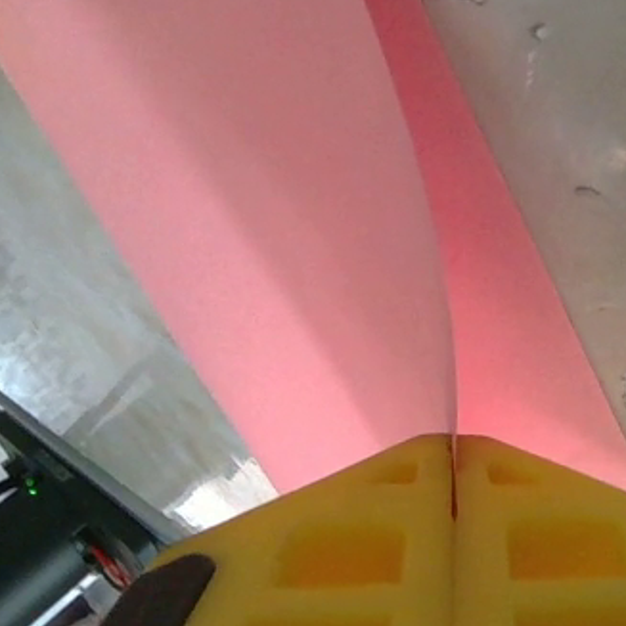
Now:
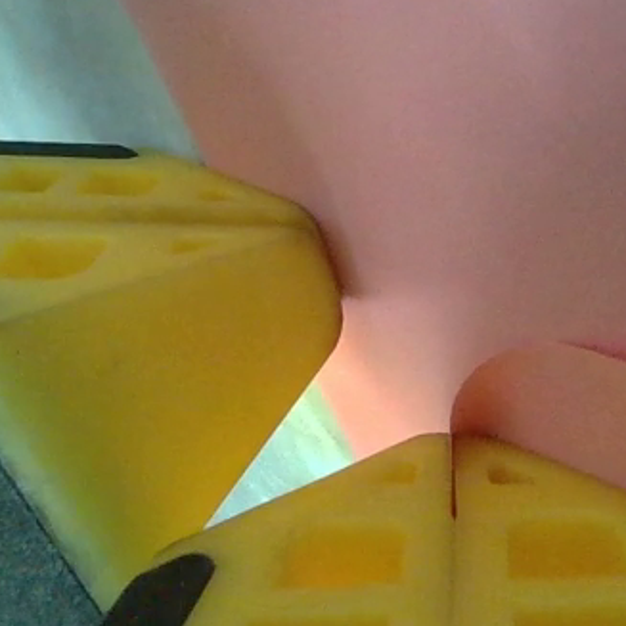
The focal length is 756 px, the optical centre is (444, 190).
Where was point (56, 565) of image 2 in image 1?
out of view
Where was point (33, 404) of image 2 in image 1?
out of view
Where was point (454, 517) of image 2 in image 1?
on the gripper
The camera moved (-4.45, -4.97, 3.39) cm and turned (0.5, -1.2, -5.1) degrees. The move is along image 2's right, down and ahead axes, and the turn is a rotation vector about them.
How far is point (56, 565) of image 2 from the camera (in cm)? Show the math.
Match in image 1: out of view, so can't triangulate
Depth by eye: about 7.0 cm
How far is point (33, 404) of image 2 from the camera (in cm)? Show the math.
Match in image 1: out of view, so can't triangulate
Depth by eye: about 6.6 cm
